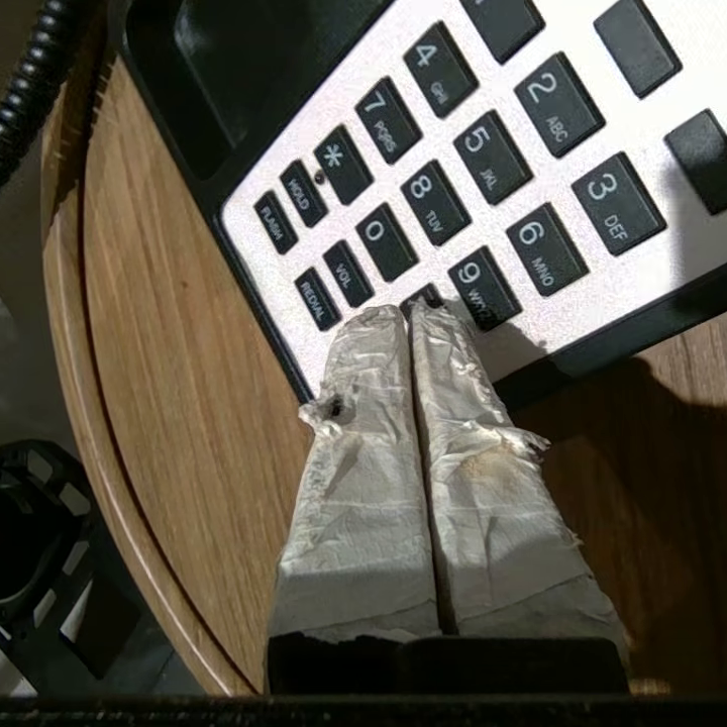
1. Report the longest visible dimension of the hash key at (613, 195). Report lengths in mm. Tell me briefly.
The estimated length of the hash key at (613, 195) is 14 millimetres.
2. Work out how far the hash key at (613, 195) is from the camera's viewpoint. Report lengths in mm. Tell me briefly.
The distance between the lens and the hash key at (613, 195) is 107 millimetres.
